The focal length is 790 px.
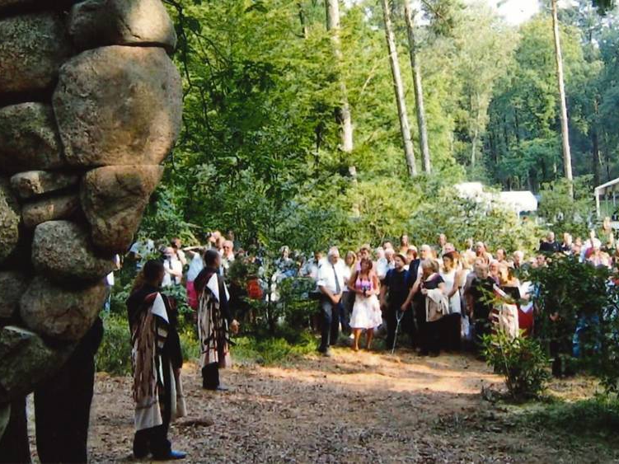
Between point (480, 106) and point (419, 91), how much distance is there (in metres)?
35.6

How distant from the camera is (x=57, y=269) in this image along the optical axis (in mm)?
3989

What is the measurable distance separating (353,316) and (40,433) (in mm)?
8965

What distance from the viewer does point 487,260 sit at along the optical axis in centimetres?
1359

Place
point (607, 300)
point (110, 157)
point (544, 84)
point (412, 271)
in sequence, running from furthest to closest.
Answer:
point (544, 84), point (412, 271), point (607, 300), point (110, 157)

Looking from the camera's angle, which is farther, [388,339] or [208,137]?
[388,339]

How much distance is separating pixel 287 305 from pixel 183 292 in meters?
2.46

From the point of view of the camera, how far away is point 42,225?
4005 millimetres

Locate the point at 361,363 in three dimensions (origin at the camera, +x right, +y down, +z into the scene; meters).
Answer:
(0.87, 2.21, 13.23)

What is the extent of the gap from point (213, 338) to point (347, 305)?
505cm

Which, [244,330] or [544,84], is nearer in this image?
[244,330]

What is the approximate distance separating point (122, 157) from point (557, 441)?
5693 millimetres

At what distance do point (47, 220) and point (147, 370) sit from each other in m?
2.91

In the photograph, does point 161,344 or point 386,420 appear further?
point 386,420

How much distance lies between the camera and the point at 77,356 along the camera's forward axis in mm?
5334

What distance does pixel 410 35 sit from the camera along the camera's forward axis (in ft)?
82.7

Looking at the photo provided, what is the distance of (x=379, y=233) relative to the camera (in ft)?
60.8

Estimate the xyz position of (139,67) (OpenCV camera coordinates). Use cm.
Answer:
(-86, -83, 404)

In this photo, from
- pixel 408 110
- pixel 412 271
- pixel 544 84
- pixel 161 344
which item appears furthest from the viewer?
pixel 544 84

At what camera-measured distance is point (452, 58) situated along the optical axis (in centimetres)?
5623

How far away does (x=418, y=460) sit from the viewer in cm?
724

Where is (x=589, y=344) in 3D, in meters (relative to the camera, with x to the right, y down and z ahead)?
(2.86, 1.14, 7.92)

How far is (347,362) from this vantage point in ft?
43.7
